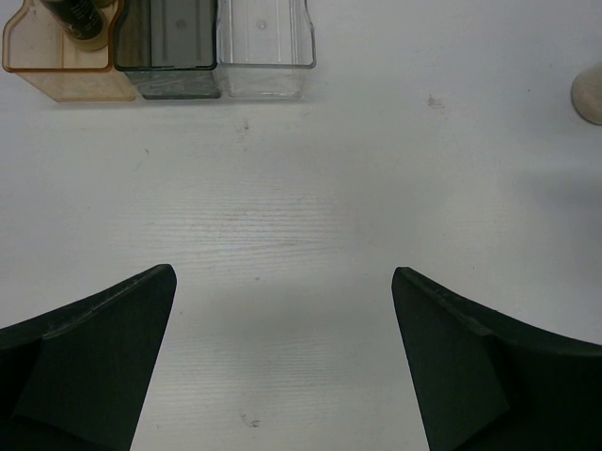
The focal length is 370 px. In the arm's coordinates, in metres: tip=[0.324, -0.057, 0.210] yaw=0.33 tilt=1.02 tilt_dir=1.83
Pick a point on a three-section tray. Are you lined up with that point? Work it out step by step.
Three-section tray: pixel (167, 86)
Spot straight below the gripper: (267, 277)
Gap right in the picture ≈ -0.090 m
Gap up in the picture ≈ 0.166 m
Picture right, in the arm's axes = (cos(yaw), sin(yaw)) = (cos(0.33), sin(0.33)) = (0.946, 0.324)
Picture up, in the arm's axes = (-sin(yaw), cos(yaw)) = (-0.324, 0.946)
Move = gap right * picture right + gap up * picture up = -0.090 * (0.946, 0.324) + 0.166 * (-0.324, 0.946) = (-0.139, 0.128) m
Target = tip + move = (0.324, -0.057) + (-0.139, 0.128) = (0.185, 0.071) m
Distance to move = sqrt((-0.139)^2 + 0.128^2) = 0.189 m
Lined up (within 0.02 m)? 0.189 >= 0.02, so no
